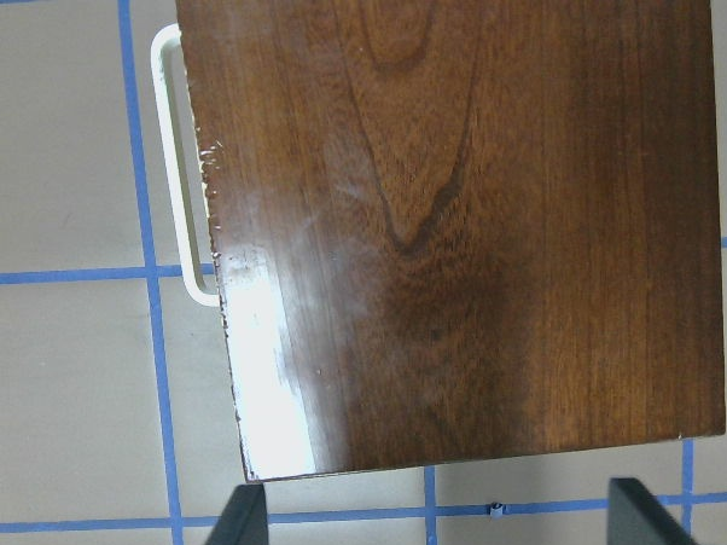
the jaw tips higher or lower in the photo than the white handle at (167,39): lower
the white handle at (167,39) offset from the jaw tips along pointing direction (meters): 0.19
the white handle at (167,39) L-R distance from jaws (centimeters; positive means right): -14
